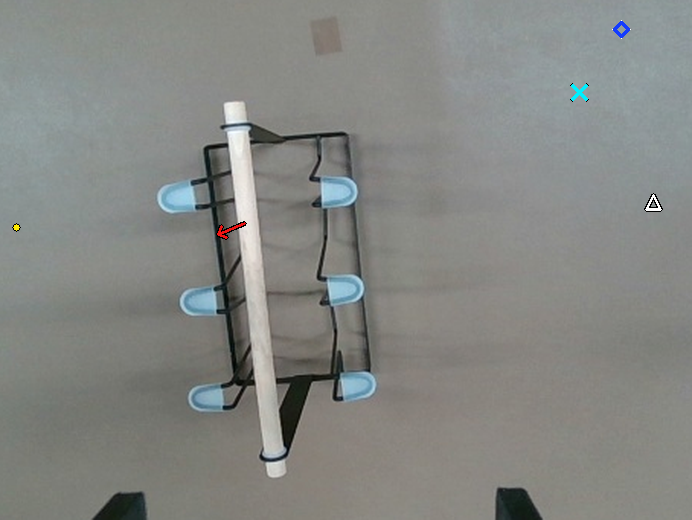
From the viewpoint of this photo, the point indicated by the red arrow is 555 mm away.
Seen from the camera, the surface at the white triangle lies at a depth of 536 mm.
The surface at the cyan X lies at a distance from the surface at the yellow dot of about 536 mm.
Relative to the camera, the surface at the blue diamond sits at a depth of 516 mm.
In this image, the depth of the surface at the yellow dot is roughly 564 mm.
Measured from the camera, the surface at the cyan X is 525 mm away.
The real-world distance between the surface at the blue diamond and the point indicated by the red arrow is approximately 404 mm.
